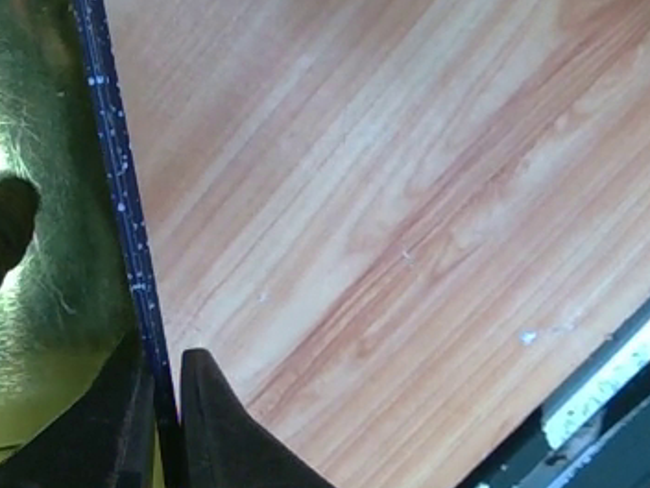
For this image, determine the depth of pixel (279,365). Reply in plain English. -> The depth is 0.219m.
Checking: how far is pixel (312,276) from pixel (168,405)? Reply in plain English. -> Around 0.098m, point to point.
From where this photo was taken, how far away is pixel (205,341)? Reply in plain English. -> About 0.211m.
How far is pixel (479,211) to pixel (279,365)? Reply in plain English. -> The distance is about 0.066m.
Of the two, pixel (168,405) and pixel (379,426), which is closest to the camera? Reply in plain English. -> Pixel (168,405) is nearer.
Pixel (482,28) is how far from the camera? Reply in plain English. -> Looks like 0.206m.
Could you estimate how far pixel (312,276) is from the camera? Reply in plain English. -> It's roughly 0.214m from the lens.
